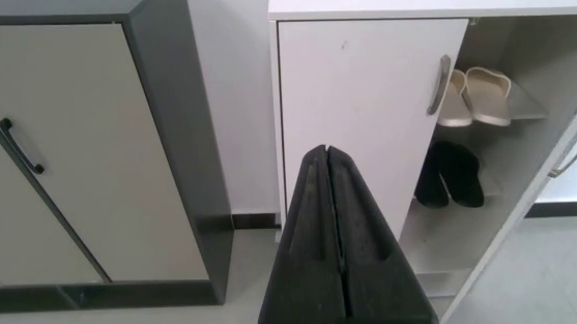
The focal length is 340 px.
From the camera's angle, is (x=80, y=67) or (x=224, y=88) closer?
(x=80, y=67)

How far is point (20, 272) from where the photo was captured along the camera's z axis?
2.560 ft

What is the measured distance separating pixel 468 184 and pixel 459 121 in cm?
22.7

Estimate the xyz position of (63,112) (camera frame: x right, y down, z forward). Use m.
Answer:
(-0.323, -0.071, 0.501)

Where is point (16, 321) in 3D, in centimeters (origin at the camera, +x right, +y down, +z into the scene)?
(-70.4, 41.3, 88.8)

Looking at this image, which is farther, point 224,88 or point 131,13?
point 224,88

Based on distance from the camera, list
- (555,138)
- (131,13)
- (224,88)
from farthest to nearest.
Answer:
(224,88) → (555,138) → (131,13)

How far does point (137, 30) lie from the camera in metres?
0.44

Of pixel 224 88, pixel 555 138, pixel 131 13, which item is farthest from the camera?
pixel 224 88

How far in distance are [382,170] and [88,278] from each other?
27.84 inches

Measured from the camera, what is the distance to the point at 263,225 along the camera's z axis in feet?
3.52

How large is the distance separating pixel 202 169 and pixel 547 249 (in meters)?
1.02

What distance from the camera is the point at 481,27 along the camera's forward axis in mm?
689

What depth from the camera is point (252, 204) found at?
102.7 cm

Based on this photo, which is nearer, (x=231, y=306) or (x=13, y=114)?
(x=13, y=114)

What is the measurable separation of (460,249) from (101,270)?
86.5cm

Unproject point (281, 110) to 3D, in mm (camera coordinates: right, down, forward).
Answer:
(-11, -75, 501)

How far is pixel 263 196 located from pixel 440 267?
0.51 m

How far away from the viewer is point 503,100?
2.002 ft

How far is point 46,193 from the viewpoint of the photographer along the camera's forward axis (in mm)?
609

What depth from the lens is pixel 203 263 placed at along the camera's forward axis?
29.61 inches

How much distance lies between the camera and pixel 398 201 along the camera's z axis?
64.0cm

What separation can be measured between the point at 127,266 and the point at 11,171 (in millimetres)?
300
